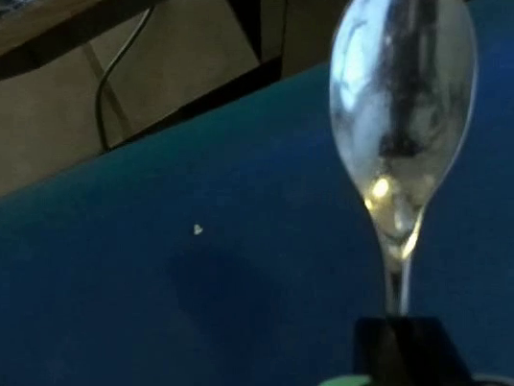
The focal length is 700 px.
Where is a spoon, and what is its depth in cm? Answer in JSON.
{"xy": [403, 84], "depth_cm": 16.2}
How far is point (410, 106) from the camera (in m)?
0.16
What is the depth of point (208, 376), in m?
0.27
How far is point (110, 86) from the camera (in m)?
1.10
